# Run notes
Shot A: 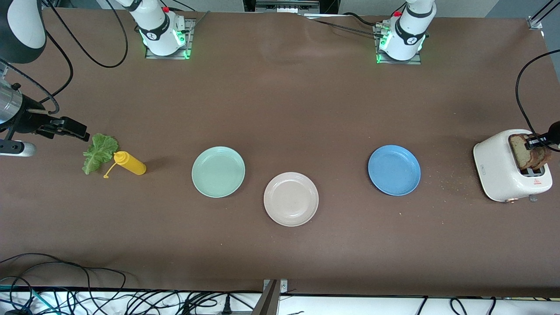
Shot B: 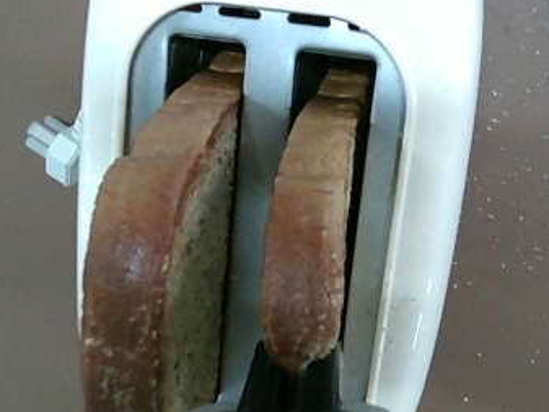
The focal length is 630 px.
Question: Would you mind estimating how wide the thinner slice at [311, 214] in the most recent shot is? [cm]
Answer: 1.8 cm.

